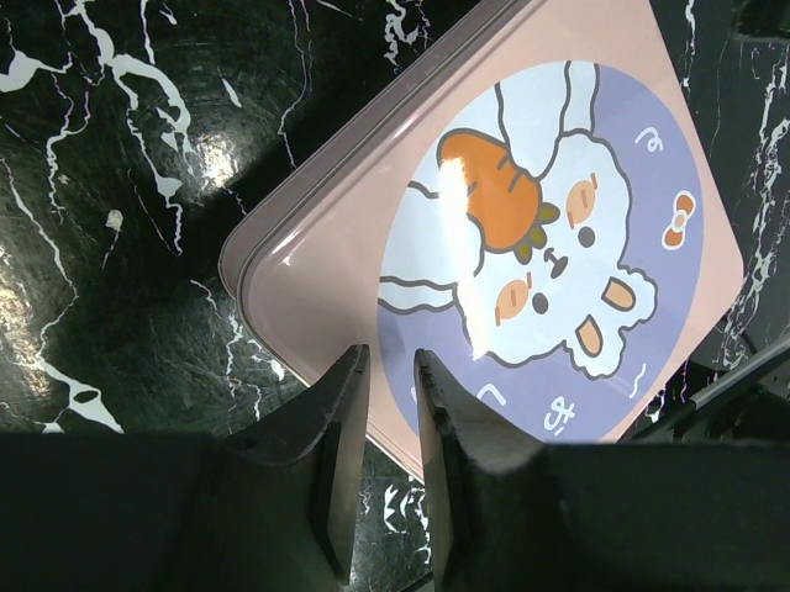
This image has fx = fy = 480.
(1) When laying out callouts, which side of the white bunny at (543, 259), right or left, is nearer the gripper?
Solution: Left
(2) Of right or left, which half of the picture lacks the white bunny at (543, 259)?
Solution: Left
